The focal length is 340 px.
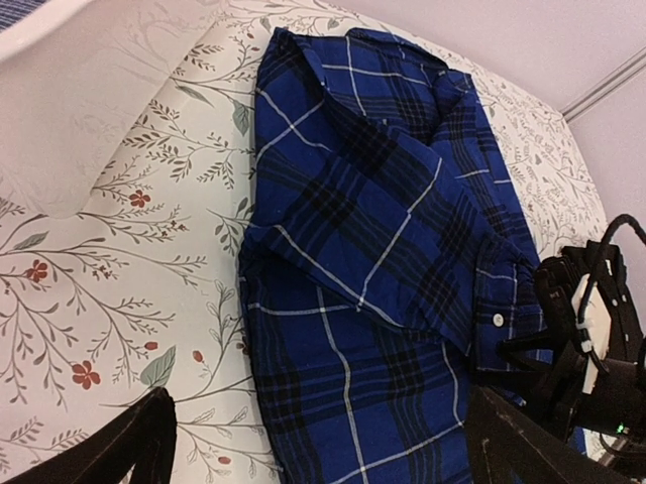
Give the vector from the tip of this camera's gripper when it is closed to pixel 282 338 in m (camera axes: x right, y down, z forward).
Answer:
(-0.025, 0.014, 0.123)

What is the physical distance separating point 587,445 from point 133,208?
611 mm

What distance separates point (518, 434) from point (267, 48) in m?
0.338

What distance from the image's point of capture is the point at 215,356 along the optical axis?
20.7 centimetres

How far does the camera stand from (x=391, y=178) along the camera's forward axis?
275 millimetres

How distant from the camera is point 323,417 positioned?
0.203 meters

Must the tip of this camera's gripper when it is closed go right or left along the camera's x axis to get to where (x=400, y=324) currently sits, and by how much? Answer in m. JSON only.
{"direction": "right", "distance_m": 0.061}

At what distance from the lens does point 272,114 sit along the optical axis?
270 millimetres

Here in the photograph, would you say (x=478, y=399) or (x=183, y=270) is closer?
(x=478, y=399)

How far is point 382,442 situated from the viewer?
0.214 meters

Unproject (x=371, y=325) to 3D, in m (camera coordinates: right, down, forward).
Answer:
(0.039, 0.066, 0.252)

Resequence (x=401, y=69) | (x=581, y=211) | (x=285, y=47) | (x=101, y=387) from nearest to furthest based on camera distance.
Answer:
(x=101, y=387) < (x=285, y=47) < (x=401, y=69) < (x=581, y=211)

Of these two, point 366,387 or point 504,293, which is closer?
point 366,387

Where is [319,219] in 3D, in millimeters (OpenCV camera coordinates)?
(0, -13, 245)

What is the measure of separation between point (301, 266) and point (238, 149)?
0.378 feet

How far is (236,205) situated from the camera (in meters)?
0.251

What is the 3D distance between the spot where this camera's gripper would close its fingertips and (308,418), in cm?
12.1

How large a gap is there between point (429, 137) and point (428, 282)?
0.569 ft

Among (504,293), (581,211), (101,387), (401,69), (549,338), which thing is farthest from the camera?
(581,211)

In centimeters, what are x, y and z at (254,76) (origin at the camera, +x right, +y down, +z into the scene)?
(-6.3, -15.6, 30.4)

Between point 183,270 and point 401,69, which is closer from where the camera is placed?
point 183,270

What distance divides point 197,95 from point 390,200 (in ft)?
0.621

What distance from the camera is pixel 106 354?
17.8 cm

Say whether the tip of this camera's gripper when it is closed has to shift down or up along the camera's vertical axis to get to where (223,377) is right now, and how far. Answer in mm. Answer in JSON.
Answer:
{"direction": "down", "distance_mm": 39}

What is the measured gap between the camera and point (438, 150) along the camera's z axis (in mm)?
338

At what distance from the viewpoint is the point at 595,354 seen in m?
0.184

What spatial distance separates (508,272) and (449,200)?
112 mm
